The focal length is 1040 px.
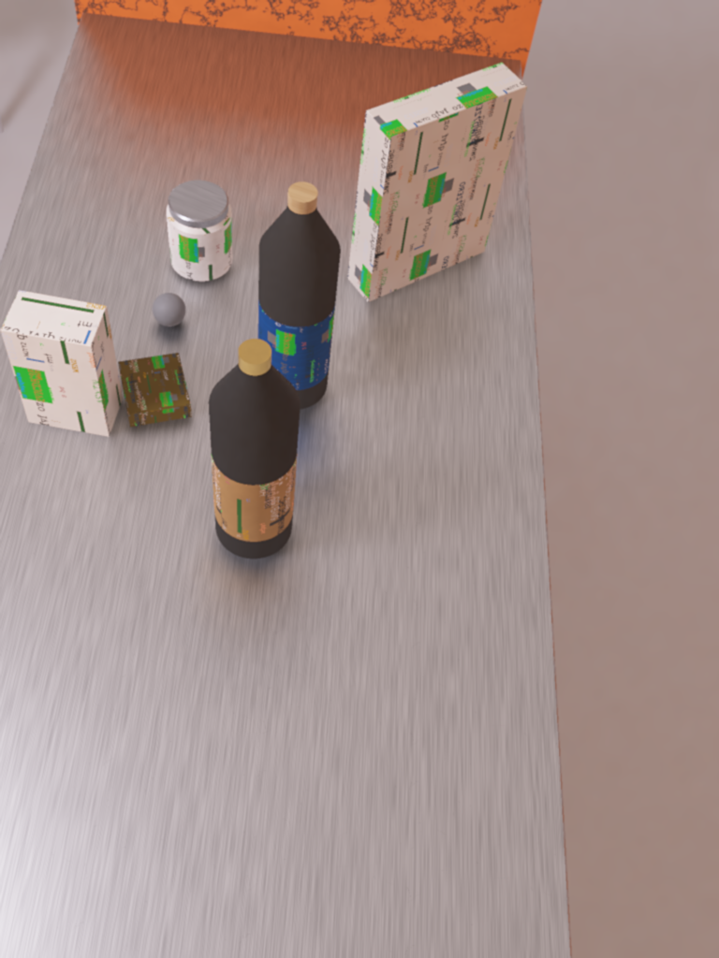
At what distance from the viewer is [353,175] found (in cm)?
153.0

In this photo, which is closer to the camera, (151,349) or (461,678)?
(461,678)

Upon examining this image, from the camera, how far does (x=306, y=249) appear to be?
3.544 feet

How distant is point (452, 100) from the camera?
3.974 ft

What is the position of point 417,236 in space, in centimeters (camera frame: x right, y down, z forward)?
(7.4, -31.4, 134.4)

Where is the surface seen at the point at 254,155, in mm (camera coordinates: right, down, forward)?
(-155, -477, 1534)

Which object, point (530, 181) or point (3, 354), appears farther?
point (530, 181)

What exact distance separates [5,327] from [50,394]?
0.352ft

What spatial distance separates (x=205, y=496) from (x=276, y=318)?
22.4 centimetres

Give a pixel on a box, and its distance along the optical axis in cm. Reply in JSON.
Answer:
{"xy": [154, 389], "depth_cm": 125.6}

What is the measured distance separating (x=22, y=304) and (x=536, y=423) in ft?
2.063

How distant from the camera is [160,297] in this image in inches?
51.80

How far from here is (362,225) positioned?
51.78 inches

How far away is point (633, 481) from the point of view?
215.3 centimetres

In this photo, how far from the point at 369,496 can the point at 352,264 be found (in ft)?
1.131

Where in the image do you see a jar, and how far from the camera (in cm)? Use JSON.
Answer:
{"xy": [199, 230], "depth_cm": 131.2}

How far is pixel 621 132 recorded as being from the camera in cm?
276.5

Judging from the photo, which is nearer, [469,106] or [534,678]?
[534,678]

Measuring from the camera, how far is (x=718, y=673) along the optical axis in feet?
6.343
